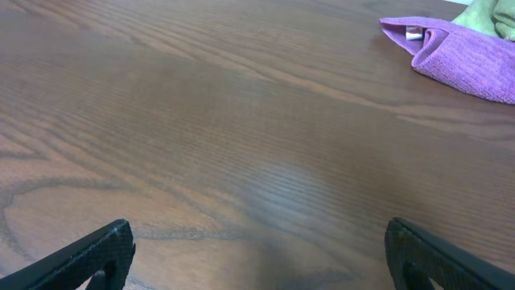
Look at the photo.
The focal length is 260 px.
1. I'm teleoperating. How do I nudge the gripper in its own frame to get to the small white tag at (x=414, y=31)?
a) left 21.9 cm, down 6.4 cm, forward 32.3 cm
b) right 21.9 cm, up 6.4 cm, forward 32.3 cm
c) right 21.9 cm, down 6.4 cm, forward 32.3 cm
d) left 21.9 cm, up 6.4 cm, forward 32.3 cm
b
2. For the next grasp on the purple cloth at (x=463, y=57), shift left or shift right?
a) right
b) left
a
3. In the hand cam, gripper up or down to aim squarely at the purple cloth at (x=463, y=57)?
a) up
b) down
a
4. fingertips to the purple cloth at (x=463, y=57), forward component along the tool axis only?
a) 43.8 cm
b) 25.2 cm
b
